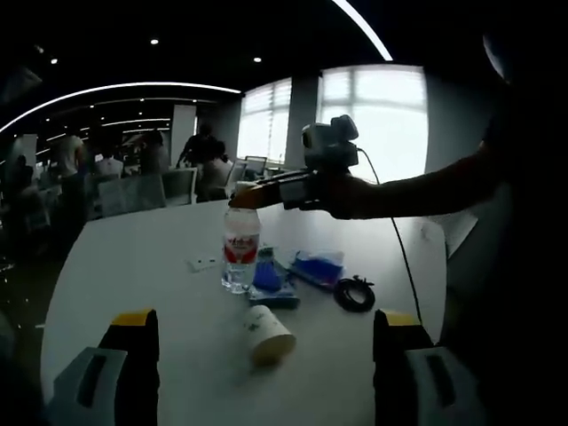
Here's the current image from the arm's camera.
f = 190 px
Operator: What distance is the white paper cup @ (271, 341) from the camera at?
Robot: Roughly 23.2 cm
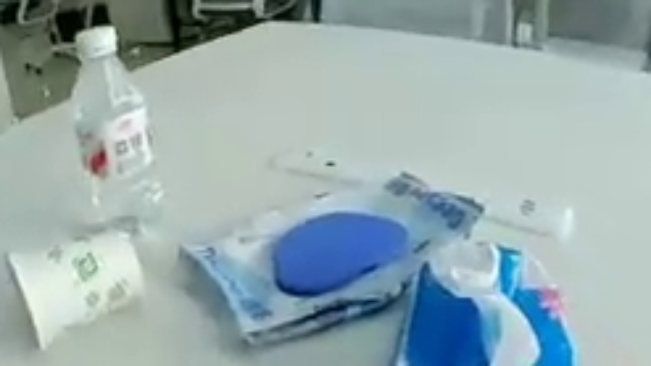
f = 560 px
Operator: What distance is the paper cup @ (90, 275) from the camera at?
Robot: Roughly 36.5 cm
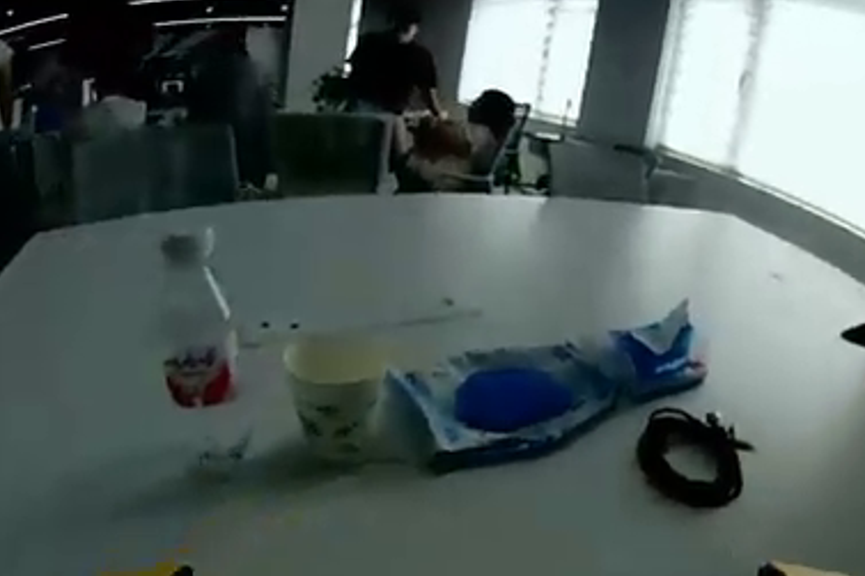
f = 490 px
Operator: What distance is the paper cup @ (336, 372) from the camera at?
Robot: Roughly 32.5 cm
